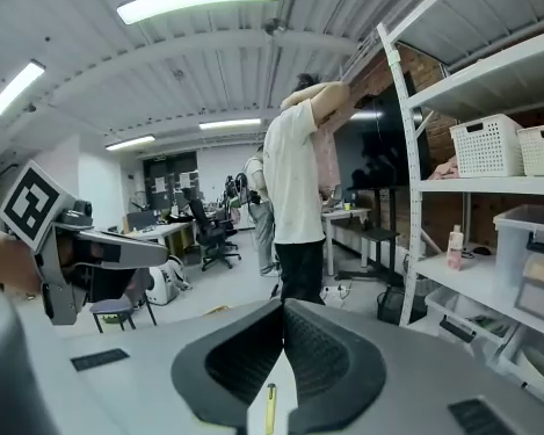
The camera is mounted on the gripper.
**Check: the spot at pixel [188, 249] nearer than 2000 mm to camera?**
no

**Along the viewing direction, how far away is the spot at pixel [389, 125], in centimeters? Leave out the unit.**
99.6

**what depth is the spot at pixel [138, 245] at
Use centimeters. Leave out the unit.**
15.6

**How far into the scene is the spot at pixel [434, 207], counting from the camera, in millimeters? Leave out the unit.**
1119

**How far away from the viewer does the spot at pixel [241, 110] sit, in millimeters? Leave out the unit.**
3462

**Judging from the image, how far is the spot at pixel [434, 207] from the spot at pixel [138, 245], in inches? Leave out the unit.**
69.6

